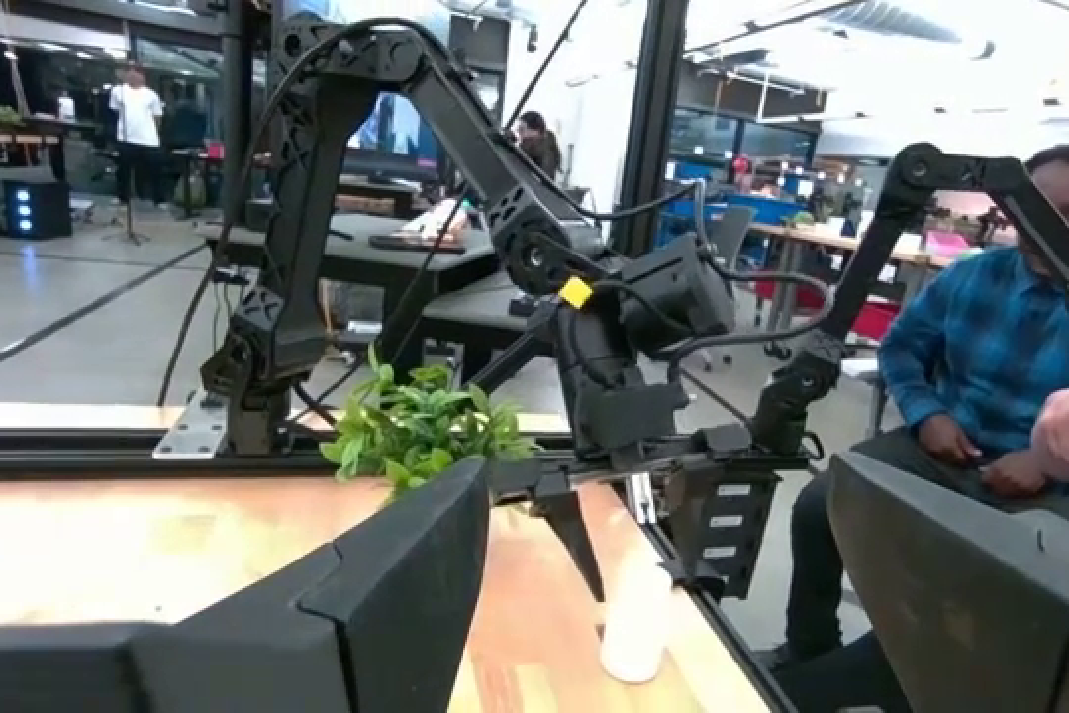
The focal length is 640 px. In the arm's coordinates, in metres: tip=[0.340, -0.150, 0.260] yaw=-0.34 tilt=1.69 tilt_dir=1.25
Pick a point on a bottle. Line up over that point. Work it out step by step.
Bottle: pixel (636, 630)
Spot straight below the gripper: below the picture
Offset right in the picture ≈ 0.055 m
Offset up in the picture ≈ 0.318 m
Picture right, in the arm's axes = (cos(yaw), sin(yaw)) = (cos(-0.34), sin(-0.34)) = (0.943, -0.333)
Picture up, in the arm's axes = (-sin(yaw), cos(yaw)) = (0.333, 0.943)
Move = offset right × picture right + offset up × picture up = 0.055 × (0.943, -0.333) + 0.318 × (0.333, 0.943) = (0.158, 0.282) m
Target = tip + move = (0.340, -0.150) + (0.158, 0.282) = (0.498, 0.132) m
Length of the move = √(0.158² + 0.282²) = 0.323 m
Lined up before the move (within 0.02 m)? 0.323 ≥ 0.02, so no
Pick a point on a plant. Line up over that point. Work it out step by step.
Plant: pixel (416, 426)
Spot straight below the gripper: below the picture
Offset right in the picture ≈ -0.127 m
Offset up in the picture ≈ 0.344 m
Picture right, in the arm's axes = (cos(yaw), sin(yaw)) = (cos(-0.34), sin(-0.34)) = (0.943, -0.333)
Picture up, in the arm's axes = (-sin(yaw), cos(yaw)) = (0.333, 0.943)
Move = offset right × picture right + offset up × picture up = -0.127 × (0.943, -0.333) + 0.344 × (0.333, 0.943) = (-0.005, 0.367) m
Target = tip + move = (0.340, -0.150) + (-0.005, 0.367) = (0.335, 0.217) m
Length of the move = √((-0.005)² + 0.367²) = 0.367 m
Lined up before the move (within 0.02 m)? 0.367 ≥ 0.02, so no
